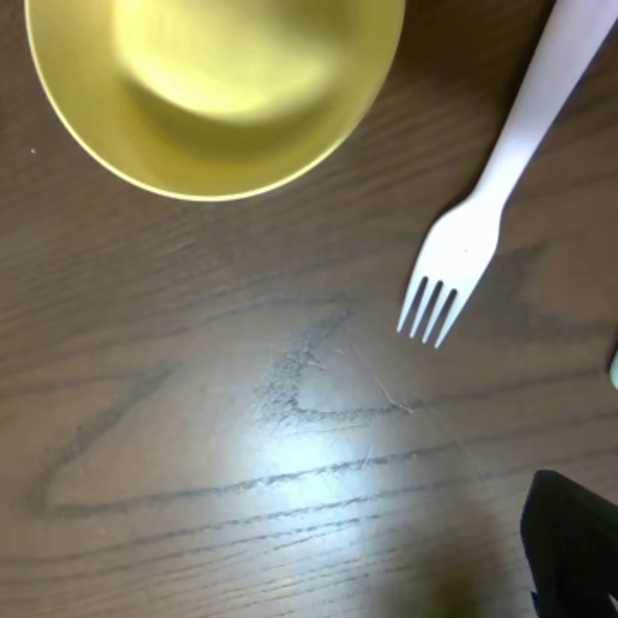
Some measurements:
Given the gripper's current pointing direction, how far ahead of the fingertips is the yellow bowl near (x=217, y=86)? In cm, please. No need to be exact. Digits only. 16
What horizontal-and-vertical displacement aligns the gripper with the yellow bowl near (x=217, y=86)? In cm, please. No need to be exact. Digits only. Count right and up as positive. (-1, 6)
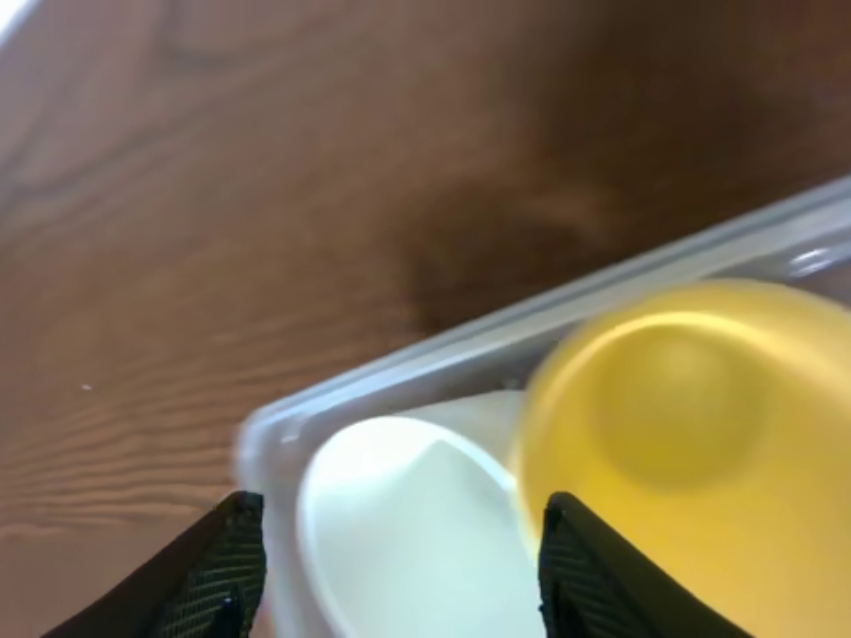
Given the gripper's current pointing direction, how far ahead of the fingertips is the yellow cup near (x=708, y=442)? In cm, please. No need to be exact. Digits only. 7
